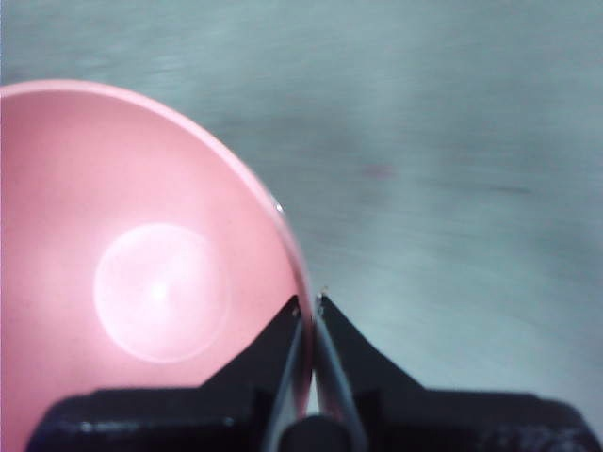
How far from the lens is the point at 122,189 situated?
0.175 metres

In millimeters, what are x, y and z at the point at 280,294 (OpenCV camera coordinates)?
(-11, 26, 161)

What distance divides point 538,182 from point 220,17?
0.838ft

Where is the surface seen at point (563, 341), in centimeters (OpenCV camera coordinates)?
(17.0, 7.8, 28.5)

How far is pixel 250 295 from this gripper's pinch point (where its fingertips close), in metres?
0.050

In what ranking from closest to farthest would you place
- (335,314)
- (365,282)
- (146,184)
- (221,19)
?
(335,314) → (146,184) → (365,282) → (221,19)

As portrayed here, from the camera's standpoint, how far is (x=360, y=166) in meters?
0.298

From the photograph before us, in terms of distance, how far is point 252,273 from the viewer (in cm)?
17.5

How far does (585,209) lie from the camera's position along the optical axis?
29.8 cm

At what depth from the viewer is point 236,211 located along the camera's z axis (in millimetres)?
171

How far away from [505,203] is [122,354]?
25.5cm

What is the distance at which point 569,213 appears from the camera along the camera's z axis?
0.976 ft

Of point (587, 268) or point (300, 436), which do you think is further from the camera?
point (587, 268)

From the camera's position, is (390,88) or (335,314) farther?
(390,88)

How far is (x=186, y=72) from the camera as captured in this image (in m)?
0.301

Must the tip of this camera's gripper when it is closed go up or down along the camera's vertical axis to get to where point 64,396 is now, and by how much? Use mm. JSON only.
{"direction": "down", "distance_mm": 44}

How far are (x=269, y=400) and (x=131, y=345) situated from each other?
14.1 cm

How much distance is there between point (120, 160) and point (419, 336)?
21.3 cm

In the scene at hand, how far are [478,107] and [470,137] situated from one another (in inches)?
0.89

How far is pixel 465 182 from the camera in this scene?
0.299m

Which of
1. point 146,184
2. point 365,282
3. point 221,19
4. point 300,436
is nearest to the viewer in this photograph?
point 300,436

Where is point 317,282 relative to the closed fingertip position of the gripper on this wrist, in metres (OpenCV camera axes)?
(0.006, 0.013, 0.152)

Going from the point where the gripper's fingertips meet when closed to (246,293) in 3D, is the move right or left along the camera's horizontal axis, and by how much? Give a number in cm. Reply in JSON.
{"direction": "left", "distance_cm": 2.6}

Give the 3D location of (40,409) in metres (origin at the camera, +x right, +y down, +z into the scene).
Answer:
(-0.106, 0.073, 0.168)

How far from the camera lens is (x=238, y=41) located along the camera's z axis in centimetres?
30.6

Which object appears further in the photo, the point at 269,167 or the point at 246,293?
the point at 269,167

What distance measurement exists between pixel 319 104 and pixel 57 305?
8.09 inches
